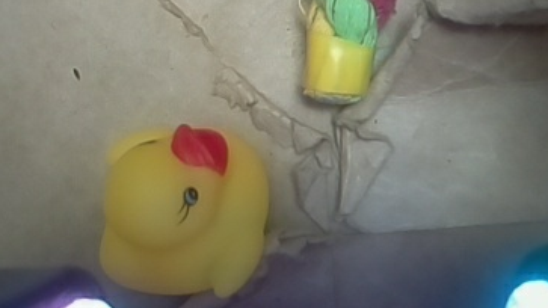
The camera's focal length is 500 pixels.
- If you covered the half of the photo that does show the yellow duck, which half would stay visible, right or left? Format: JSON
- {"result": "right"}
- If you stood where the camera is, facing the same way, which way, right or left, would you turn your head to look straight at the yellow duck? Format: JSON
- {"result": "left"}
